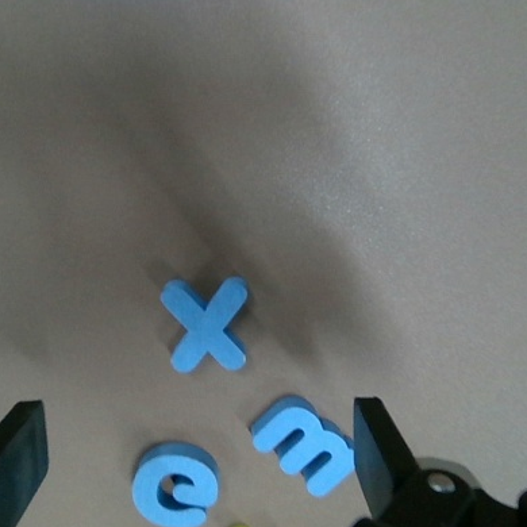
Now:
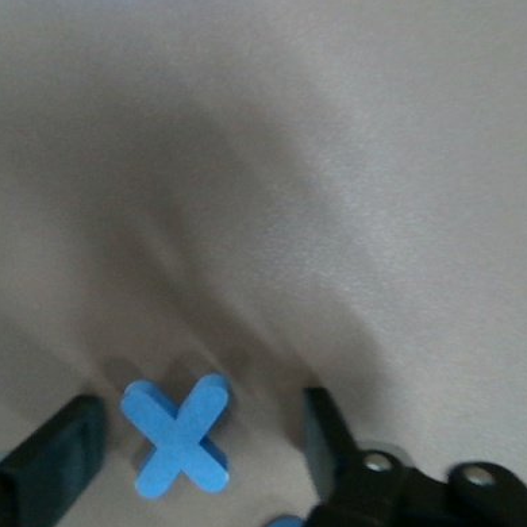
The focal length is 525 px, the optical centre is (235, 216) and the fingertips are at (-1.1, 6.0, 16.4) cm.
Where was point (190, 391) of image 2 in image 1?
[217, 290]
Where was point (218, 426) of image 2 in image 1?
[238, 318]
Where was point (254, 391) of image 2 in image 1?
[268, 290]
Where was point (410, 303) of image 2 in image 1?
[401, 225]
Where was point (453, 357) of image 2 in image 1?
[436, 272]
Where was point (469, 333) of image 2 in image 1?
[450, 252]
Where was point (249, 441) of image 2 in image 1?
[262, 331]
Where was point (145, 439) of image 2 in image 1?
[179, 325]
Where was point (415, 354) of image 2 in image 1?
[404, 268]
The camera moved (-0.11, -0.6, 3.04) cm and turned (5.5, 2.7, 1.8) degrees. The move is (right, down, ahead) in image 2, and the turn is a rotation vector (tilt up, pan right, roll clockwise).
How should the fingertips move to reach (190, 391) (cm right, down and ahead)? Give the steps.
In image 1: (217, 290)
Lens distortion: small
Corrected for the turn = (217, 290) rotated by (-5.5, -2.7, -1.8) degrees = (195, 343)
Shift in y = 343 - 391 = -48 px
Pixels from centre = 343 - 216 = 127 px
Depth = (focal length · move down - pixels from centre · move ahead) / shift = (525 · (-0.6) - 127 · 3.04) / (-48) = (-315 - 386.08) / (-48) = -701.08 / (-48) = 14.6 cm
Right of the camera = (x - centre x) · depth / focal length = (190 - 235) · 14.6 / 525 = -1.3 cm
Down from the camera = (y - centre y) · depth / focal length = (391 - 216) · 14.6 / 525 = 4.9 cm
From the fingertips = (right, down, depth) - fingertips = (-1.3, 4.9, 14.6) - (-1.1, 6.0, 16.4) = (-0.2, -1.1, -1.8) cm
Between the fingers? maybe
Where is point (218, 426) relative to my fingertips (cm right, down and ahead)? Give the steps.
In image 1: (238, 318)
Lens distortion: small
Corrected for the turn = (238, 318) rotated by (-5.5, -2.7, -1.8) degrees = (217, 372)
Shift in y = 372 - 426 = -54 px
Pixels from centre = 372 - 216 = 156 px
Depth = (focal length · move down - pixels from centre · move ahead) / shift = (525 · (-0.6) - 156 · 3.04) / (-54) = (-315 - 474.24) / (-54) = -789.24 / (-54) = 14.6 cm
Right of the camera = (x - centre x) · depth / focal length = (218 - 235) · 14.6 / 525 = -0.5 cm
Down from the camera = (y - centre y) · depth / focal length = (426 - 216) · 14.6 / 525 = 5.8 cm
From the fingertips = (right, down, depth) - fingertips = (-0.5, 5.8, 14.6) - (-1.1, 6.0, 16.4) = (0.6, -0.2, -1.8) cm
Between the fingers? yes
